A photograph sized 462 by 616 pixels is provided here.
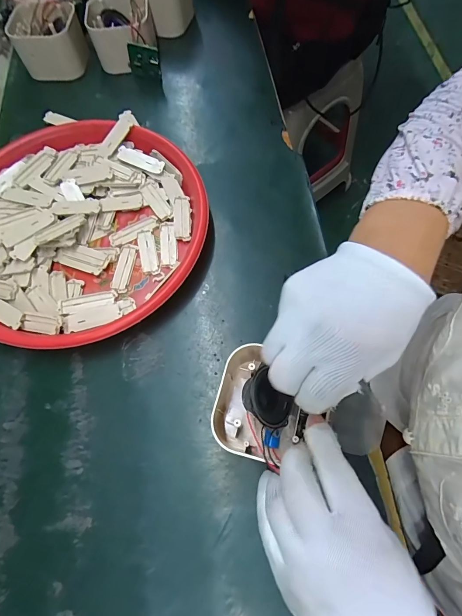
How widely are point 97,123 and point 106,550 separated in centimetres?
46.8

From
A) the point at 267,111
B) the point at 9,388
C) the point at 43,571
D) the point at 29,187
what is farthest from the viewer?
the point at 267,111

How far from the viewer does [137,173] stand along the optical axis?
40.9 centimetres

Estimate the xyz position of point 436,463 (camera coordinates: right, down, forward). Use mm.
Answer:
(146, 111, 230)

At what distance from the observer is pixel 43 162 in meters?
0.411

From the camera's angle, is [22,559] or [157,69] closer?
[22,559]

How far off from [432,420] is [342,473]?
0.082m

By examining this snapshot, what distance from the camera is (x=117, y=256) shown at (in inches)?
14.90

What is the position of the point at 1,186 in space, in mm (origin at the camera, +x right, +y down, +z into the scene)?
(-276, -146, 401)

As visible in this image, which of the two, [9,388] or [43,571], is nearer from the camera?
[43,571]

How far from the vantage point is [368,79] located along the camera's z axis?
3.079 feet

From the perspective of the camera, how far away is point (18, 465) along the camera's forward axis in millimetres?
303

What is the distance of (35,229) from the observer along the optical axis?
0.365 metres

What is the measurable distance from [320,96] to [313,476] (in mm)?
958

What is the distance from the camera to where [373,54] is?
0.875 meters

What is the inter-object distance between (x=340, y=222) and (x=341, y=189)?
0.132 meters

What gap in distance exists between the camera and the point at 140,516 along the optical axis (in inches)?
11.12

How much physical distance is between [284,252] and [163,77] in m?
0.361

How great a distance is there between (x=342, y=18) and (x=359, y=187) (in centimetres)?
61.4

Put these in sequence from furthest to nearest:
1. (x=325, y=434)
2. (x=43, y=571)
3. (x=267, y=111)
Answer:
1. (x=267, y=111)
2. (x=43, y=571)
3. (x=325, y=434)

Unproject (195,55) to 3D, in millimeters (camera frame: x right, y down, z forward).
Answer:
(-55, -398, 529)

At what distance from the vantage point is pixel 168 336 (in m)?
0.346

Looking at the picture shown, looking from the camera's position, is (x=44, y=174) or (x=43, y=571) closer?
(x=43, y=571)
